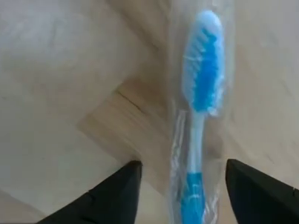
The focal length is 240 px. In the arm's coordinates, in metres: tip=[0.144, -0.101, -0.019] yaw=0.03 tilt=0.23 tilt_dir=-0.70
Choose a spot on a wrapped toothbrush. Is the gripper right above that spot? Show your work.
Wrapped toothbrush: pixel (196, 141)
Spot straight below the gripper: (186, 172)
Gap right in the image ~ 0.002 m
Gap up in the image ~ 0.019 m
Image right, in the arm's axes = (cos(yaw), sin(yaw)) = (cos(0.03), sin(0.03)) = (1.000, 0.030)
Image up, in the arm's axes = (-sin(yaw), cos(yaw)) = (-0.030, 1.000)
Move = gap right * image right + gap up * image up = 0.002 * (1.000, 0.030) + 0.019 * (-0.030, 1.000) = (0.001, 0.019) m
Goal = tip + move = (0.144, -0.101) + (0.001, 0.019) = (0.145, -0.082) m
Distance to move = sqrt(0.001**2 + 0.019**2) = 0.019 m
Lined up (within 0.02 m)? 0.019 < 0.02, so yes
